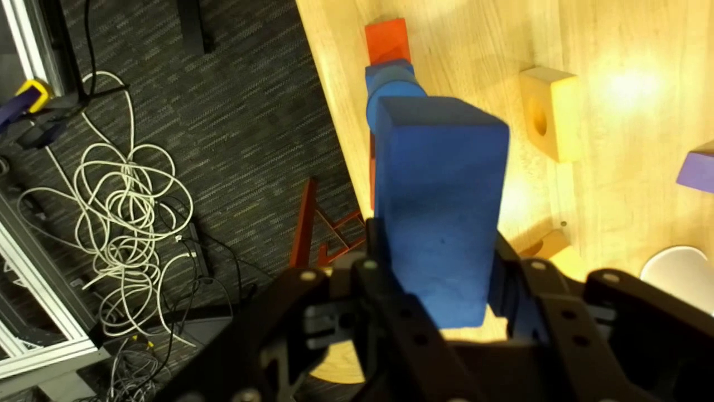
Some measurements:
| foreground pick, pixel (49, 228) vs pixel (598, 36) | Pixel (598, 36). |
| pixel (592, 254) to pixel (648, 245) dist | 6.5 cm. |
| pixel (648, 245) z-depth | 50.1 cm. |
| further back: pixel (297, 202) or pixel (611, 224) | Pixel (297, 202). |
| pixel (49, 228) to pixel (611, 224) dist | 182.9 cm. |
